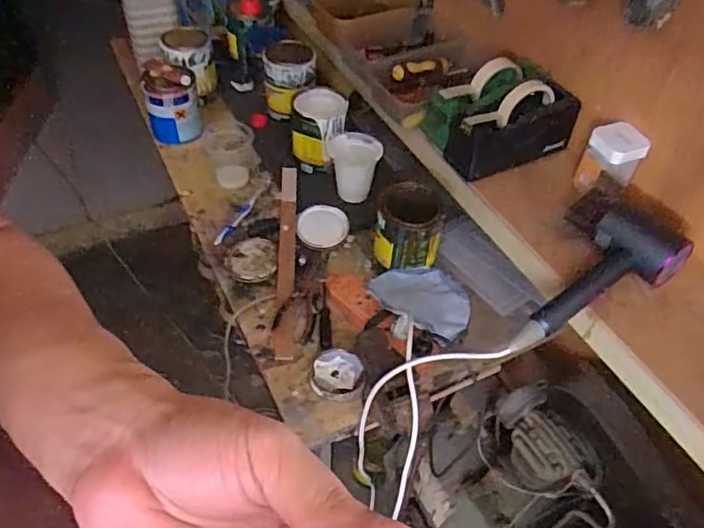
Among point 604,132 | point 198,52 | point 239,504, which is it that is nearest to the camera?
point 239,504

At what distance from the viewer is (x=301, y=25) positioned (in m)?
1.30

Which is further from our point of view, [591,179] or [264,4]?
[264,4]

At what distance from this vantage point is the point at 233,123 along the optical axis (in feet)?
3.56

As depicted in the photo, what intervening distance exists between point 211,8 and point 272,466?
1.36 meters

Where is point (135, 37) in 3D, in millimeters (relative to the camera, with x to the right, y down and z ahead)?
(-452, -473, 1194)

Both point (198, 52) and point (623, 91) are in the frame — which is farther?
point (198, 52)

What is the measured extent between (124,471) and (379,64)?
931 millimetres

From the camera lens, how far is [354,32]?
1197 mm

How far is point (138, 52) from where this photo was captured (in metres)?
1.27

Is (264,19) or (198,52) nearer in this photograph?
(198,52)

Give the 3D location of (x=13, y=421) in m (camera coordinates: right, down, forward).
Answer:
(-0.153, 0.071, 0.258)

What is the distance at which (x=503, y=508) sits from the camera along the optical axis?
3.301 ft

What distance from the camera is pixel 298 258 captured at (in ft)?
3.13

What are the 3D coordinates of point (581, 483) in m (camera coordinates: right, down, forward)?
(0.349, 0.332, 0.867)

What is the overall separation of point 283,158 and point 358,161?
26.2 centimetres

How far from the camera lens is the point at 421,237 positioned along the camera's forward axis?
84.9 centimetres

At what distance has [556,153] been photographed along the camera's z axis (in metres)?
0.94

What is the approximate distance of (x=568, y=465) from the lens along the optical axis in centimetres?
88.1

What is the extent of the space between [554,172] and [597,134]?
91 mm

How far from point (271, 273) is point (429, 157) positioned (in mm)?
336

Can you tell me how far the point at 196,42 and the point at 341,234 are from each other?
545mm

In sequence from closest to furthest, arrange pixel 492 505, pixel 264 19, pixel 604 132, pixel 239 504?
pixel 239 504 < pixel 604 132 < pixel 492 505 < pixel 264 19
